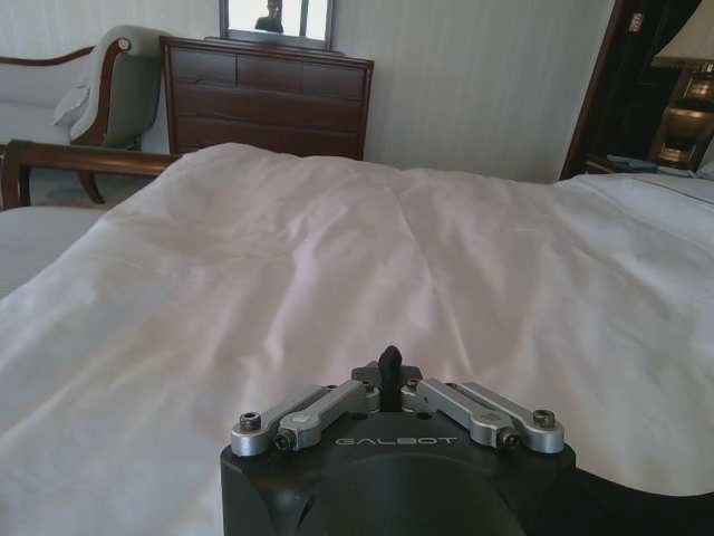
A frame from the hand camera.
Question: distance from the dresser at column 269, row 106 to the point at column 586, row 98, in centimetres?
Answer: 217.3 centimetres.

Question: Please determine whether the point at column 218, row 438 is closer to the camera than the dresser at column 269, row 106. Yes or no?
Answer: Yes.

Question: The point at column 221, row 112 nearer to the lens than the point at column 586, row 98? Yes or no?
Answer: Yes.

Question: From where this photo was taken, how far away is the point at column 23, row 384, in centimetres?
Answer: 32.6 centimetres.

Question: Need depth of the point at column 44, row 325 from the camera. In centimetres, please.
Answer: 38.6 centimetres.

